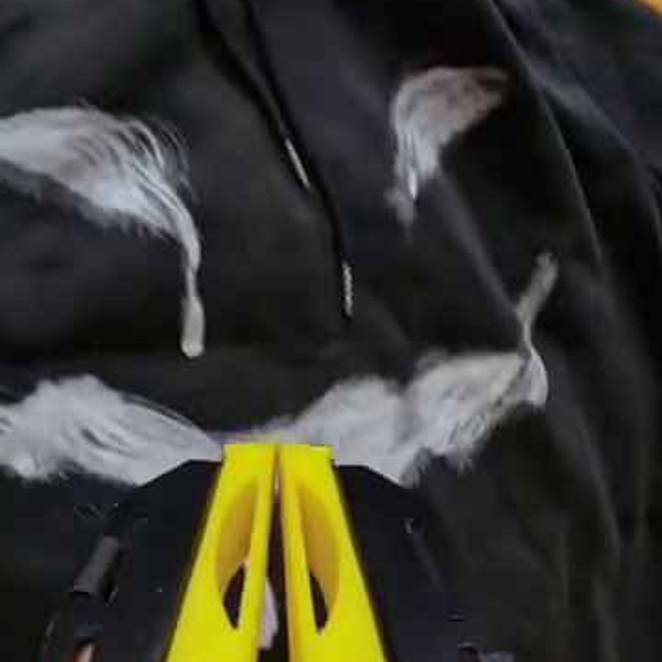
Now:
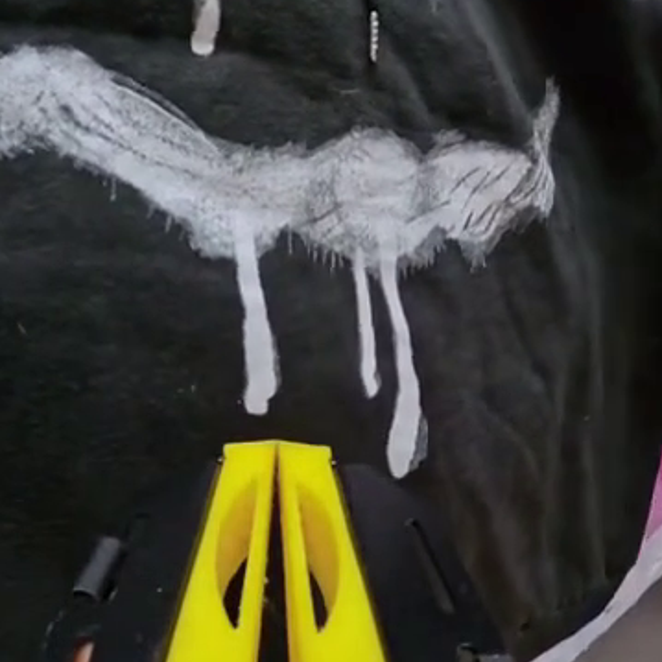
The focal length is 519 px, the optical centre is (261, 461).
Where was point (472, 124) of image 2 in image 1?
[455, 338]
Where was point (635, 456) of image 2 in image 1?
[658, 576]
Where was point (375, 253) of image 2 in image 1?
hidden
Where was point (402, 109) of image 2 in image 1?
[382, 350]
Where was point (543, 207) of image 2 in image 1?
[536, 400]
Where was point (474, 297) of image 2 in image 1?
[464, 500]
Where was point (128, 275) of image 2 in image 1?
hidden
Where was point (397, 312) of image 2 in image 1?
hidden
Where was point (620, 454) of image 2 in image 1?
[637, 585]
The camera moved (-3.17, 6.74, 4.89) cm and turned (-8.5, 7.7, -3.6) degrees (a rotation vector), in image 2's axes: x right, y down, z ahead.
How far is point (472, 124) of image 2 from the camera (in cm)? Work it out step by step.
In image 1: (455, 338)
Lens distortion: too large to triangulate
Depth by eye ~ 21.3 cm
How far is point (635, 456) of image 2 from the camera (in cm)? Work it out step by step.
In image 1: (658, 576)
Lens distortion: too large to triangulate
Depth by eye ~ 36.0 cm
